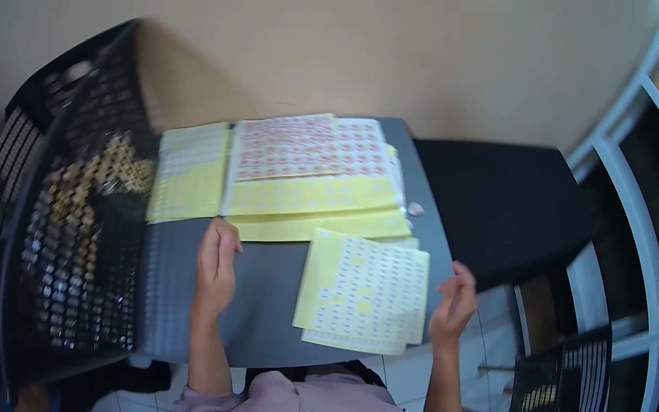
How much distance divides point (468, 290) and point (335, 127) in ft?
1.405

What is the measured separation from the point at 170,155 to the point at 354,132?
422 millimetres

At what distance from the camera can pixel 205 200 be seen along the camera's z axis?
17.77 inches

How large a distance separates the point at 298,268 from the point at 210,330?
6.96 inches

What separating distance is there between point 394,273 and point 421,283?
0.053m

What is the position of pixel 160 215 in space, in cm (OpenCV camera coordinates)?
(-32.9, 2.0, 43.4)

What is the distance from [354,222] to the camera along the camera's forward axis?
0.450m

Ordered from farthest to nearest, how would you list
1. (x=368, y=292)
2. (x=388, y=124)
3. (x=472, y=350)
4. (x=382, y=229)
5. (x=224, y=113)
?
1. (x=472, y=350)
2. (x=388, y=124)
3. (x=224, y=113)
4. (x=382, y=229)
5. (x=368, y=292)

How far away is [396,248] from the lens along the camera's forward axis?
0.444m

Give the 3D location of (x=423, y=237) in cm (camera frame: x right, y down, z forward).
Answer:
(17.4, 5.9, 46.3)

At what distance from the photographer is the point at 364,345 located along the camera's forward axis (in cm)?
36.6

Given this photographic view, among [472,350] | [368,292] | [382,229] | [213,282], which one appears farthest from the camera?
[472,350]

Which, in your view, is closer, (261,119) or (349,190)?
(349,190)

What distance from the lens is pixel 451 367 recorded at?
297mm

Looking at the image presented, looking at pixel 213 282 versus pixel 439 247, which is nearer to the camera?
pixel 213 282

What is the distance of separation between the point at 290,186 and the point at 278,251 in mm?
126

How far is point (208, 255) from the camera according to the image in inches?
10.48

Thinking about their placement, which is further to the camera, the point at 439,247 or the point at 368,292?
the point at 439,247

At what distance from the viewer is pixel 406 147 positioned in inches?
22.34

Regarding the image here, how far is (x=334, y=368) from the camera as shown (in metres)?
0.428

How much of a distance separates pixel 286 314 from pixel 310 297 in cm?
4.8

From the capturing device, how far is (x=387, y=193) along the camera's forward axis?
48.4 centimetres

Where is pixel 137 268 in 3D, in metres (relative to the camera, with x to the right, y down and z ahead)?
(-0.361, 0.120, 0.384)
